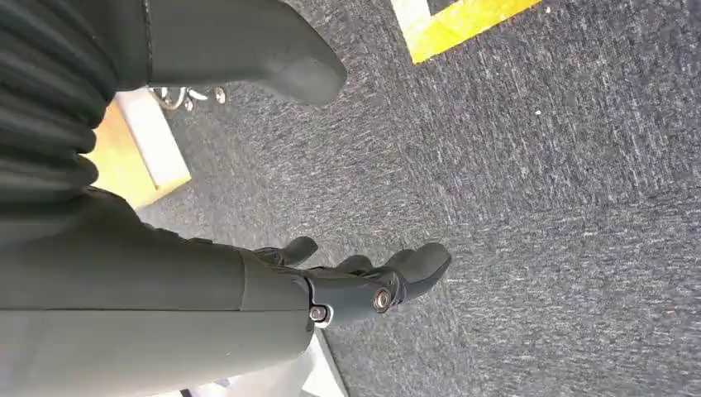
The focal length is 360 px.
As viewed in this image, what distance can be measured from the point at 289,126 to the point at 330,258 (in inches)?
15.30

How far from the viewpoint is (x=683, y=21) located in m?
0.44

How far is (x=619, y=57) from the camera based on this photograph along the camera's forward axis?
486mm

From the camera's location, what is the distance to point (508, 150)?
62.2 centimetres

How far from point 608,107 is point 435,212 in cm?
35.6

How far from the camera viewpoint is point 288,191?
105.1cm

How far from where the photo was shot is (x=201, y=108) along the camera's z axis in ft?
3.90

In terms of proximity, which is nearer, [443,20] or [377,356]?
[443,20]

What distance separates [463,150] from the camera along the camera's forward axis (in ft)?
2.22

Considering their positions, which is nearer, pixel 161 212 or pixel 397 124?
pixel 397 124

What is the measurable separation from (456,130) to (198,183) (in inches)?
41.85

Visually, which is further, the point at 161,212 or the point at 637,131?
the point at 161,212

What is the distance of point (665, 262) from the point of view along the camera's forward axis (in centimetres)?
53.7

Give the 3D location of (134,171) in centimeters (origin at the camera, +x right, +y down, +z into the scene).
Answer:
(-85.9, -11.7, 140.9)

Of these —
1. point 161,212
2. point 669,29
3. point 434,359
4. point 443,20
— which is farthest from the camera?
point 161,212

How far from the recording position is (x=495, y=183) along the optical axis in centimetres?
65.9

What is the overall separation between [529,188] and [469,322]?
356 millimetres

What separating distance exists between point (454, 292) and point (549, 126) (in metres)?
0.41

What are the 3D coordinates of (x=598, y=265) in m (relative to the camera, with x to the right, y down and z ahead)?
(0.417, 0.110, 0.598)

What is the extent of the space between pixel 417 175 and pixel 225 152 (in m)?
0.71

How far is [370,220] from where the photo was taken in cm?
89.0

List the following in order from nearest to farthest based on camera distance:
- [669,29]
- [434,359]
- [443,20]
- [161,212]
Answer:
[669,29] → [443,20] → [434,359] → [161,212]

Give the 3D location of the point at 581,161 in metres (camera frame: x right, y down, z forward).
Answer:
(0.363, -0.062, 0.560)
